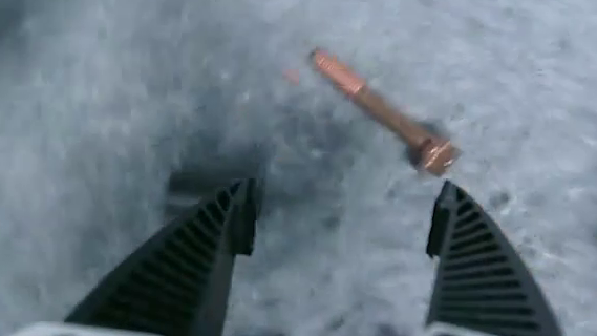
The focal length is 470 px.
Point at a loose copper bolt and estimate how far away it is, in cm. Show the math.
Position in the image: (382, 112)
Endpoints: (331, 55), (447, 168)
Apparent span = sqrt((447 - 331)**2 + (168 - 55)**2) = 162 px
Real span ~ 7.0 cm
Distance from the camera = focal length * real span / apparent span = 470 * 7.0 / 162 = 20.3 cm
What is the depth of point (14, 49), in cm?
21.6
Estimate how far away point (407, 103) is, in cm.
20.3
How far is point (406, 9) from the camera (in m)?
0.225
